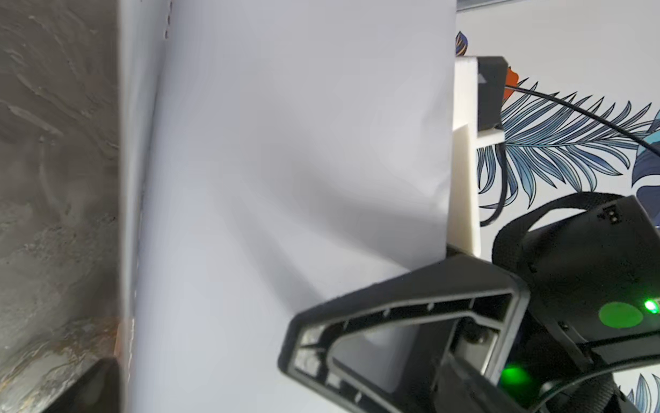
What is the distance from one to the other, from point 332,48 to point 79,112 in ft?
0.47

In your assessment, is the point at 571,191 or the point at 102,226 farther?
the point at 571,191

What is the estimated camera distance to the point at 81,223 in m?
0.17

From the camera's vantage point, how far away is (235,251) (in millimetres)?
110

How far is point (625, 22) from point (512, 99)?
0.18 meters

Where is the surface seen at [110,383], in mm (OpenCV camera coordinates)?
(-55, 41, 87)

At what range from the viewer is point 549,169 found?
0.67m

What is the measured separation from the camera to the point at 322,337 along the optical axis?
11.2 centimetres

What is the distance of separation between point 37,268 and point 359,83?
0.16 m

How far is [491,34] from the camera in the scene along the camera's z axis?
0.68 metres

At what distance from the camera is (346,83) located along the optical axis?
105mm

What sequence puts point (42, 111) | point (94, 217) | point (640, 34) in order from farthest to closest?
point (640, 34) → point (94, 217) → point (42, 111)

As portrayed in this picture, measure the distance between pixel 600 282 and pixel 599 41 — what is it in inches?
24.86

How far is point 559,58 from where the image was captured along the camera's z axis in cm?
65.1

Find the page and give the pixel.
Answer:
[279, 149]

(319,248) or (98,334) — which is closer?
(319,248)

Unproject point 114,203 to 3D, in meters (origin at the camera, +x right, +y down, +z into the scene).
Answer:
(-0.122, -0.002, 0.189)

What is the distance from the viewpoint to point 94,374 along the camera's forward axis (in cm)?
8.2
